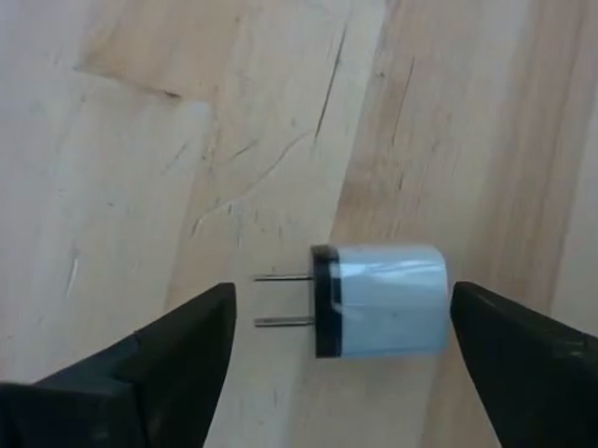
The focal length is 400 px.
Question: What's the spatial distance between the point at column 369, row 380 and the small white plug-in charger located at column 379, row 303?
A: 4 centimetres
B: 1 centimetre
C: 3 centimetres
D: 2 centimetres
Answer: A

Question: Could you check if the small white plug-in charger located at column 379, row 303 is closer to the camera than 20 centimetres?
A: No
B: Yes
Answer: B

Question: Distance, the point at column 521, row 192 to the point at column 309, row 322?
A: 8 centimetres
B: 5 centimetres
Answer: A

Question: which one is more distant the point at column 568, row 382 or the point at column 309, row 322
A: the point at column 568, row 382
B: the point at column 309, row 322
Answer: B

